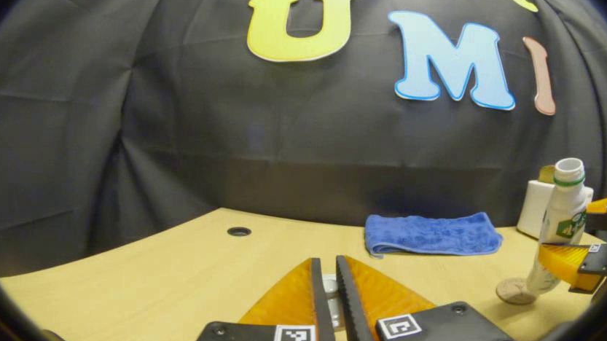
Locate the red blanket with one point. There isn't a red blanket in this view.
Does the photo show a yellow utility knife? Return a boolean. false
worktop visible? Return a boolean. true
I need to know if the spot at pixel 119,187 is closer than 40 cm to the camera. Return a boolean. false
I need the actual distance from the spot at pixel 313,98 to the spot at pixel 423,152, not the on-screen one. (in cm) 33.0 cm
